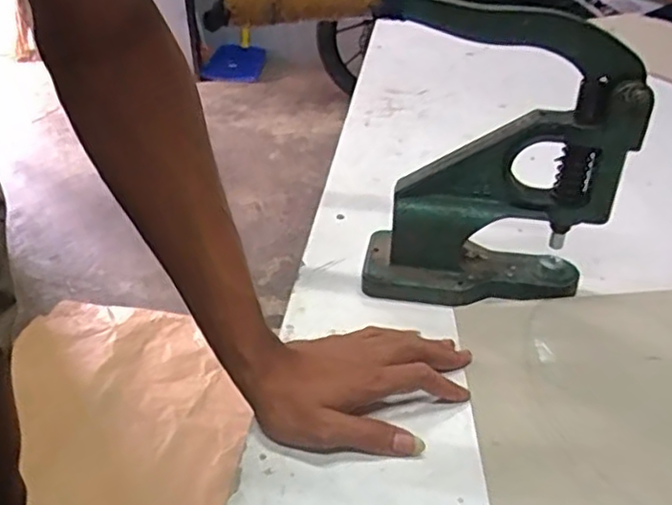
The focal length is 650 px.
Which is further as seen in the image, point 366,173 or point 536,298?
point 366,173

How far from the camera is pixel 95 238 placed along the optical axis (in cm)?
198.6

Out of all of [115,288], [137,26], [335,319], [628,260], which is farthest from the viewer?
[115,288]

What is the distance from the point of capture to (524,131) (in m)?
0.532

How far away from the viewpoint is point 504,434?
45.3 centimetres

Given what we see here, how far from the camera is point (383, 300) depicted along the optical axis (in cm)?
58.1

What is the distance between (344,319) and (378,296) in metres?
0.046

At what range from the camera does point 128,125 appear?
15.82 inches

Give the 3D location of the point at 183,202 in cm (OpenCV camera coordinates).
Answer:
(-9.8, -3.2, 41.5)

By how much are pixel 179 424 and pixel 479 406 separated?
98.2 centimetres

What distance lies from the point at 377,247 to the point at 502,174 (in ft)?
0.447

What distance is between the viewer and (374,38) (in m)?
1.285

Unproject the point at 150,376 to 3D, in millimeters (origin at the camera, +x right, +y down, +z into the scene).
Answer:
(-411, 275, 1454)

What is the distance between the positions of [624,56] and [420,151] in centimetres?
38.1

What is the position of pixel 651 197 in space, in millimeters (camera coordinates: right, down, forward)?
(373, -65, 757)

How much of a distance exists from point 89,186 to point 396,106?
156.0cm

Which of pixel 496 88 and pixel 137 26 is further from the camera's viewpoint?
pixel 496 88

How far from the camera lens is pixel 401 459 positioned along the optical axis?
0.438 m

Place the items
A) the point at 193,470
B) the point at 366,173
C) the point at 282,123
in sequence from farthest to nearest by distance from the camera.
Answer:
the point at 282,123 → the point at 193,470 → the point at 366,173

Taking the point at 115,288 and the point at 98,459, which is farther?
the point at 115,288

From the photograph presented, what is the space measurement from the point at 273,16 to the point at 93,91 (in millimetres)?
179

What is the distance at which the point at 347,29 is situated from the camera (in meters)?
2.813

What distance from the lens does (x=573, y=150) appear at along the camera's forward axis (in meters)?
0.529
